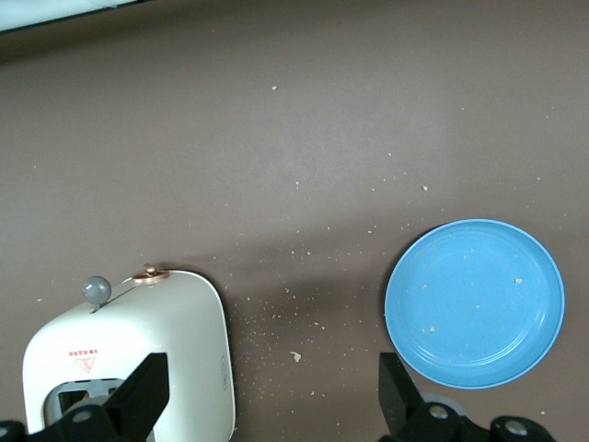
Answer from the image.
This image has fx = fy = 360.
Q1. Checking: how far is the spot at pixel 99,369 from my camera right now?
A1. 277 millimetres.

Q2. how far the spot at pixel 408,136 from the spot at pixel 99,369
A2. 378 millimetres.

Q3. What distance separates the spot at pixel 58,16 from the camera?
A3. 406 millimetres.

